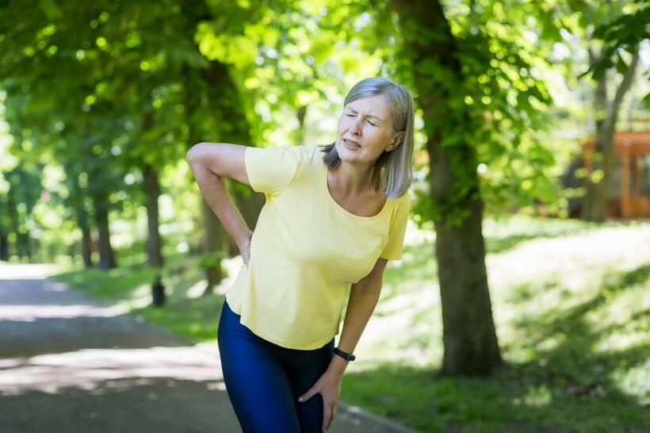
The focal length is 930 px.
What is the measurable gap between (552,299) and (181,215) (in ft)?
130

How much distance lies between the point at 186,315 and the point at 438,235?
34.3ft

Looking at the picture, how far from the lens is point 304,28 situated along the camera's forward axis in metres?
13.9

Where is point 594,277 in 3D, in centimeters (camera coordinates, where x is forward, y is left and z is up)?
(1327, -383, -88)

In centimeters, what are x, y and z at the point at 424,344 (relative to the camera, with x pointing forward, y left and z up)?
(1290, -138, -177)

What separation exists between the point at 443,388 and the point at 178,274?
18319mm

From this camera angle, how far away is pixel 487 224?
22594 mm

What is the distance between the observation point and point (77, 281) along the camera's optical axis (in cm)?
3756

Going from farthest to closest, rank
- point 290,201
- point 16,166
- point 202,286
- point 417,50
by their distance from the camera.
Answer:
1. point 16,166
2. point 202,286
3. point 417,50
4. point 290,201

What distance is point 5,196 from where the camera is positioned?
68875 millimetres

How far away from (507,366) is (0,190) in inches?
2476

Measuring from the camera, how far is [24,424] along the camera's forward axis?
8133 millimetres

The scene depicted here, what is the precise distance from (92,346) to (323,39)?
6841mm

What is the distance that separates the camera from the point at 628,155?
1372 inches

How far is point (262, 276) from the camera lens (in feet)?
12.0

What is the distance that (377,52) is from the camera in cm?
1055

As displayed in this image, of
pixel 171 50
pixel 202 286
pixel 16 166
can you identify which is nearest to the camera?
pixel 171 50

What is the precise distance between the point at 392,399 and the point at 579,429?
2.18m

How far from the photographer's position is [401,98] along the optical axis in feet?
11.9

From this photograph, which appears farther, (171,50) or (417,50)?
(171,50)

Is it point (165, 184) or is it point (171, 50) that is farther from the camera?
point (165, 184)

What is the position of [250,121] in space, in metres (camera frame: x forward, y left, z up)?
(13.82, 1.11, 1.41)

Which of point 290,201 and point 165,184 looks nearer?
point 290,201
